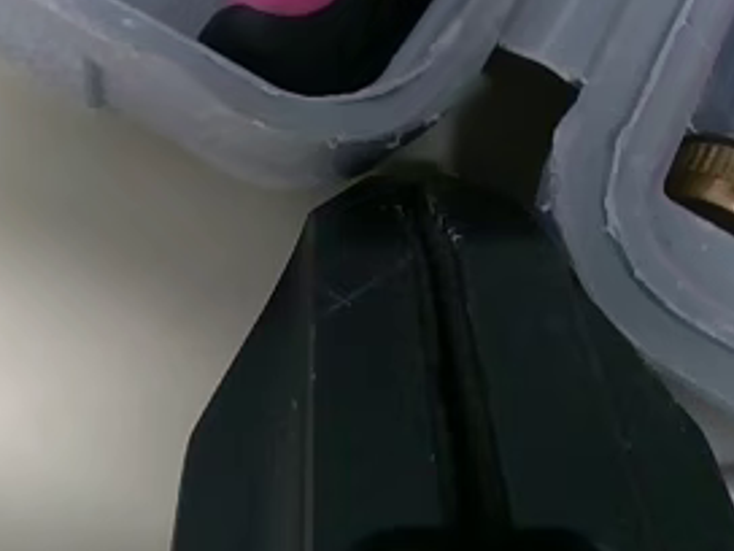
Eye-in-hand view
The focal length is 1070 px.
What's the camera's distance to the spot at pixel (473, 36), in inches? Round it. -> Roughly 3 in.
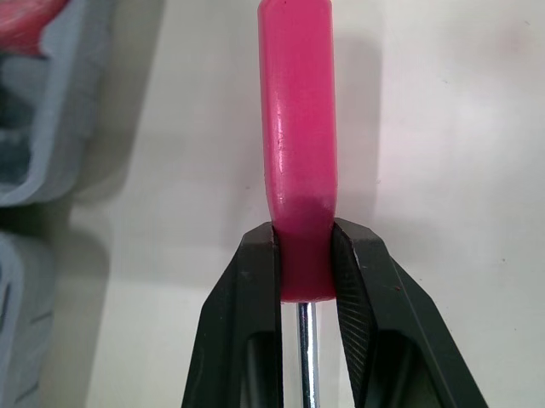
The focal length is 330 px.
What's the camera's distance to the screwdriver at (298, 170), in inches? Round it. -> Roughly 3 in.
